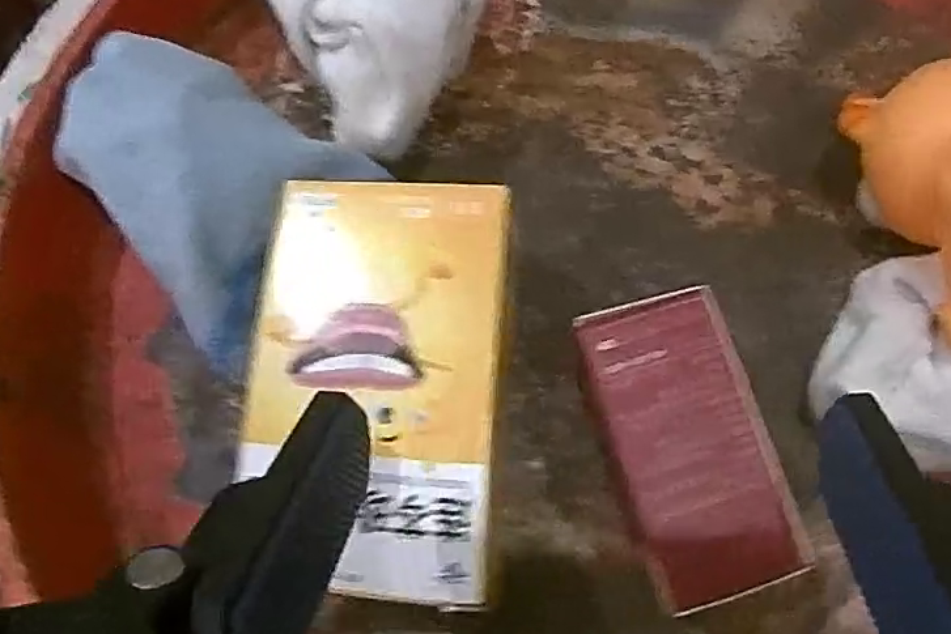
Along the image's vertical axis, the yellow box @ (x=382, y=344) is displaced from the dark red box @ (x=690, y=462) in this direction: up.
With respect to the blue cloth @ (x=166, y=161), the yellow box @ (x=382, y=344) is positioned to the right in the frame.
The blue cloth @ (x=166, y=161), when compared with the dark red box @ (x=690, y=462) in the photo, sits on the left.
